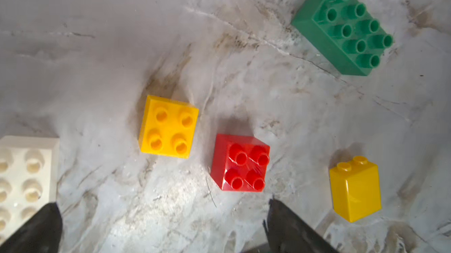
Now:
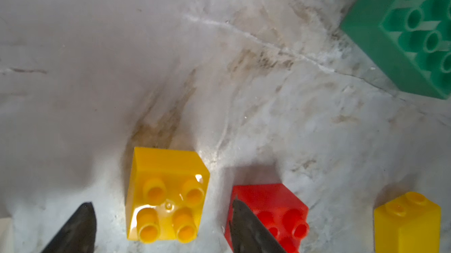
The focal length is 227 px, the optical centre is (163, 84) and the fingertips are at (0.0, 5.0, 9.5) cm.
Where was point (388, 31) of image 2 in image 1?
[317, 22]
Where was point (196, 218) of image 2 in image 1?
[188, 142]
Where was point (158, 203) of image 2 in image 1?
[163, 123]
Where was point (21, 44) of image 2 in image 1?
[80, 17]
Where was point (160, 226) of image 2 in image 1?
[163, 142]
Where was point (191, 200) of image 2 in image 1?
[186, 125]
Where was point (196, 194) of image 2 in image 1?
[189, 121]
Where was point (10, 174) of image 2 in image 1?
[62, 106]
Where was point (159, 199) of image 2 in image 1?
[163, 124]
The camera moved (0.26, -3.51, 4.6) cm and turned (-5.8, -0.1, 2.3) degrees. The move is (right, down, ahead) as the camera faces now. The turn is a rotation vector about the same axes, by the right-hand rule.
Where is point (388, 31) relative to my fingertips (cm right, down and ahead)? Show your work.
Same point in image 1: (317, 22)
Lens distortion: small
Without the rotation = (317, 22) rotated by (5.8, 0.1, -2.3) degrees = (320, -10)
Shift in x = 320 - 388 = -68 px
Pixels from centre = 320 - 163 = 157 px
Depth = (focal length * move right - pixels from centre * move ahead) / shift = (227 * 0.26 - 157 * 4.6) / (-68) = (59.02 - 722.2) / (-68) = -663.18 / (-68) = 9.8 cm
Right of the camera = (x - centre x) * depth / focal length = (388 - 163) * 9.8 / 227 = 9.7 cm
Down from the camera = (y - centre y) * depth / focal length = (31 - 84) * 9.8 / 227 = -2.3 cm
Offset = (right, down, depth) - fingertips = (9.7, -2.3, 9.8) - (0.0, 5.0, 9.5) = (9.7, -7.3, 0.3) cm
Between the fingers? no
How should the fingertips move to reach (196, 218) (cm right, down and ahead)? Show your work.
Same point in image 1: (188, 142)
Lens distortion: small
Without the rotation = (188, 142) rotated by (5.8, 0.1, -2.3) degrees = (190, 117)
Shift in y = 117 - 218 = -101 px
Pixels from centre = 117 - 84 = 33 px
Depth = (focal length * move down - pixels from centre * move ahead) / shift = (227 * (-3.51) - 33 * 4.6) / (-101) = (-796.77 - 151.8) / (-101) = -948.57 / (-101) = 9.4 cm
Right of the camera: about 1.4 cm
Down from the camera: about 5.2 cm
Offset = (right, down, depth) - fingertips = (1.4, 5.2, 9.4) - (0.0, 5.0, 9.5) = (1.4, 0.2, -0.1) cm
Between the fingers? yes
